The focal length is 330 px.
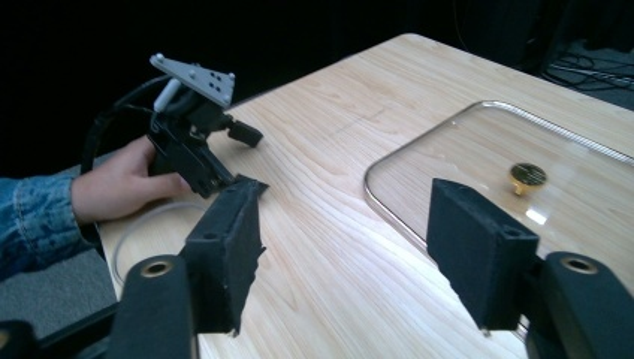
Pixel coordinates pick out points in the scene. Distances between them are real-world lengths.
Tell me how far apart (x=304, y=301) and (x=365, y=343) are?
5.9 cm

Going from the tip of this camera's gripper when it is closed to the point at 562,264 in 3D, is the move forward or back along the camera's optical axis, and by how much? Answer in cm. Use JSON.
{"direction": "back", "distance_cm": 4.8}

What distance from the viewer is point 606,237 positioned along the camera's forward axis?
291 mm

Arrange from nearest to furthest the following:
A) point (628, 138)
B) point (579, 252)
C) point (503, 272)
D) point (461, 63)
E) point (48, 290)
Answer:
point (503, 272) → point (579, 252) → point (628, 138) → point (461, 63) → point (48, 290)

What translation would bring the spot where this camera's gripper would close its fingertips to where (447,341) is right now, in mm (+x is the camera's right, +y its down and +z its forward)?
(90, 116, 131)

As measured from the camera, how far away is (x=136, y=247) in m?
0.329

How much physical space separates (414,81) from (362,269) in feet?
1.097

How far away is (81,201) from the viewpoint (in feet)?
1.035

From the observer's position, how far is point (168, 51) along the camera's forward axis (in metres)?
1.134

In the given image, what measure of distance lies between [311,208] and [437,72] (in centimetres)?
32.9

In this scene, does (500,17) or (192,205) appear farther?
(500,17)

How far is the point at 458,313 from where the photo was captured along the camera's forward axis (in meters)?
0.256

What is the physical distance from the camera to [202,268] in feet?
0.224

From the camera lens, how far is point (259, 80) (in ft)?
4.476

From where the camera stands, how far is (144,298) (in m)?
0.057

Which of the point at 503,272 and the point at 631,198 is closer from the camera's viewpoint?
the point at 503,272

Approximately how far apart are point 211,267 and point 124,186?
30.4 centimetres

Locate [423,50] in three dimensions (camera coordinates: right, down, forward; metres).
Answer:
(0.189, -0.227, 0.570)

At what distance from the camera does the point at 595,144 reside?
0.366m

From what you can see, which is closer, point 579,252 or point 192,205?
point 579,252

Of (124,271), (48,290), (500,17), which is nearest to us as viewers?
(124,271)

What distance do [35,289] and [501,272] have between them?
1.443 meters

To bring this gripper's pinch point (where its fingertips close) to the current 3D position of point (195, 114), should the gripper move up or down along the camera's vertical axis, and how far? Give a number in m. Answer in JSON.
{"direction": "up", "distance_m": 0.068}

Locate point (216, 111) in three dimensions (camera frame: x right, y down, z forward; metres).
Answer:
(-0.098, -0.066, 0.317)

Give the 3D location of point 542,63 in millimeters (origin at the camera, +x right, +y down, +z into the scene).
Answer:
(1072, -550, 1533)

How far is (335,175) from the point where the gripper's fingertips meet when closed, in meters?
0.265

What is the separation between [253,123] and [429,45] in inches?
13.92
